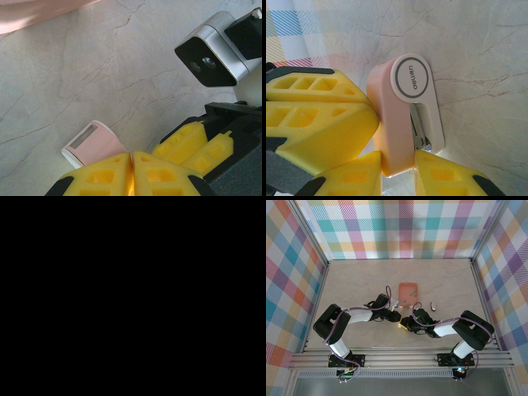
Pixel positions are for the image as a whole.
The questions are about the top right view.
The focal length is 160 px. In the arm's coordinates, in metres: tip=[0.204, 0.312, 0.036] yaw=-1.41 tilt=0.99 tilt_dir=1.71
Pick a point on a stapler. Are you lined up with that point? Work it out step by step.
Stapler: pixel (403, 102)
Going straight down, the gripper lands at: (432, 140)
Gap right in the image ≈ -0.001 m
Gap up in the image ≈ 0.036 m
Image right, in the arm's axes = (cos(yaw), sin(yaw)) = (cos(-1.41), sin(-1.41)) = (0.160, -0.987)
Image up, in the arm's axes = (-sin(yaw), cos(yaw)) = (0.987, 0.160)
Move = gap right · image right + gap up · image up = -0.001 · (0.160, -0.987) + 0.036 · (0.987, 0.160) = (0.035, 0.007) m
Goal = tip + move = (0.204, 0.312) + (0.035, 0.007) = (0.239, 0.319) m
Length of the move = √(0.035² + 0.007²) = 0.036 m
Lined up (within 0.02 m)? 0.036 ≥ 0.02, so no
